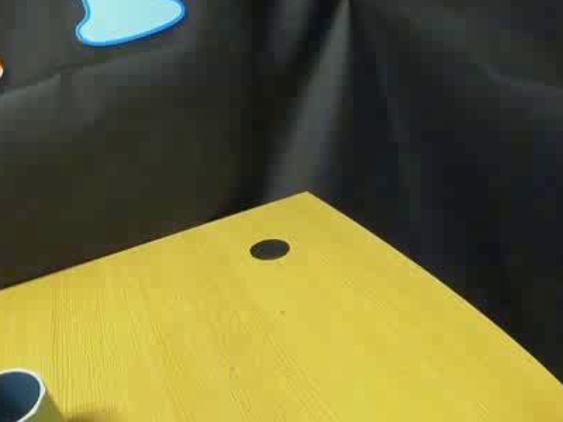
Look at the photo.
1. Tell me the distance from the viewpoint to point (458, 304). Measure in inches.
16.4 inches
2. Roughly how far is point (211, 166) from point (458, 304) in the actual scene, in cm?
43.7 centimeters
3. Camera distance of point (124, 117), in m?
0.615 meters
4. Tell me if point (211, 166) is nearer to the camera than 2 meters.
yes
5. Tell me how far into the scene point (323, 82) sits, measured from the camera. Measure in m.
0.744 meters
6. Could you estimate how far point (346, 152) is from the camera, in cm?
78.8 centimeters
